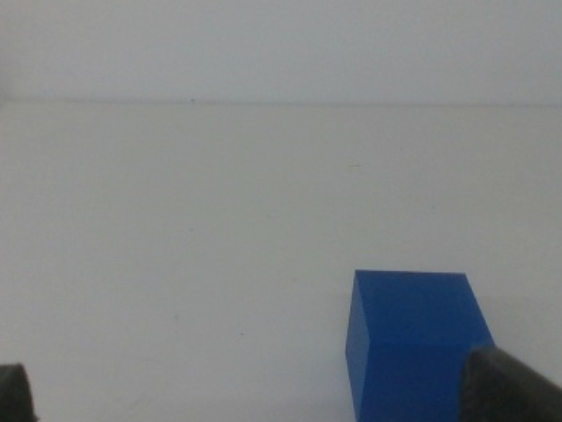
Which is closer to the camera if you compare the spot at pixel 30,167 and the spot at pixel 405,298? Tell me briefly. Answer: The closer one is the spot at pixel 405,298.
What's farther from the viewpoint: the spot at pixel 214,271 or the spot at pixel 397,305? Tell me briefly. Answer: The spot at pixel 214,271 is further away.
Give me the direct distance from the spot at pixel 214,271 to the spot at pixel 30,167. Tell me briefly. Answer: Approximately 196 mm.
The spot at pixel 164,187 and the spot at pixel 265,414: which of them is farther from the lens? Tell me briefly. Answer: The spot at pixel 164,187 is the more distant one.
For the log: distance between the spot at pixel 405,298 and the spot at pixel 397,305? Tell me briefly. Answer: Straight line: 7 mm.
Tell me if the spot at pixel 337,192 is nearer to the camera than 900 mm. Return a boolean. Answer: True
Taking depth into account, what's the distance between the spot at pixel 265,414 and the spot at pixel 337,192? Tell me briefly. Answer: approx 215 mm
